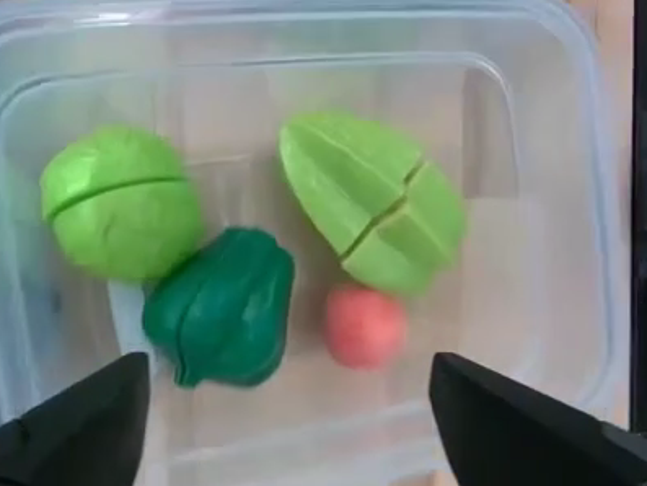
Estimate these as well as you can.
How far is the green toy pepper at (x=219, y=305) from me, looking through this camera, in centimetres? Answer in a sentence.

Looking through the camera, the green toy pepper at (x=219, y=305) is about 16.7 centimeters away.

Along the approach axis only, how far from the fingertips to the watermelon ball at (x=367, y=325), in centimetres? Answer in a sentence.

Ignoring sideways offset, the watermelon ball at (x=367, y=325) is ahead of the fingertips along the approach axis by 8.3 centimeters.

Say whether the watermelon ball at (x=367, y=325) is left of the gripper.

No

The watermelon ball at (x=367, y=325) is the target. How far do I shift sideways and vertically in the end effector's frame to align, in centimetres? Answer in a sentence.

Aligning the claw with the watermelon ball at (x=367, y=325) in the gripper's frame takes 3.2 centimeters right and 2.4 centimeters down.

